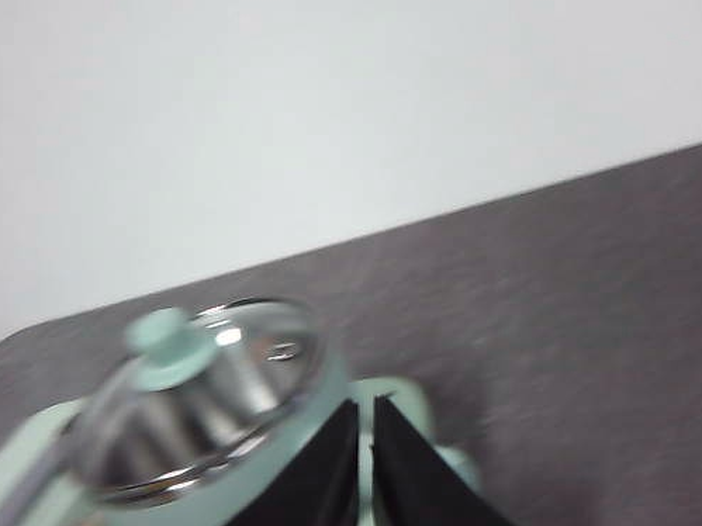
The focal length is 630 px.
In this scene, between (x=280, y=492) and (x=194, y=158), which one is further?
(x=194, y=158)

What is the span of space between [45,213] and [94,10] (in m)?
0.314

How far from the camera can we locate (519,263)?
0.610 metres

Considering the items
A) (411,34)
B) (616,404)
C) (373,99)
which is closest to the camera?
(616,404)

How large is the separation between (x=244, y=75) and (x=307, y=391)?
525 millimetres

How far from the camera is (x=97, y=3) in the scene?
742mm

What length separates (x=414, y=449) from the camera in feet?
0.323

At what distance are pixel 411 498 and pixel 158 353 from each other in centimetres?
27.2

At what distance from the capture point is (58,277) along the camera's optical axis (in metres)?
0.979

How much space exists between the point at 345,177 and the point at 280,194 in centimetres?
9.2

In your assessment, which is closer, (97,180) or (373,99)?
(373,99)

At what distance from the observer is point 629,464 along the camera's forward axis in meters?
0.370

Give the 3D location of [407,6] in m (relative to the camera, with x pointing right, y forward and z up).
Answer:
(0.059, 0.667, 0.269)

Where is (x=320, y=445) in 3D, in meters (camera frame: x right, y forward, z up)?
(-0.005, 0.100, -0.029)

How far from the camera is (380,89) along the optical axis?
0.722m

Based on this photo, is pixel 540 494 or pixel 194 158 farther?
pixel 194 158

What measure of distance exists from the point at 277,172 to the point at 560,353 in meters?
0.455

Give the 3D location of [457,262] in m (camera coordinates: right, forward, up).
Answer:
(0.112, 0.663, 0.001)

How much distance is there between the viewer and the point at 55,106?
0.824 metres

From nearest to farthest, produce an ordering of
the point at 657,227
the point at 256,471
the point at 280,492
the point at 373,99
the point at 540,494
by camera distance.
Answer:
the point at 280,492 → the point at 256,471 → the point at 540,494 → the point at 657,227 → the point at 373,99

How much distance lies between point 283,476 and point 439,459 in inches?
0.93

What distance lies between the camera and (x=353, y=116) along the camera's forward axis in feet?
2.447

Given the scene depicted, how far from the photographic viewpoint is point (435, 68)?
0.694 m
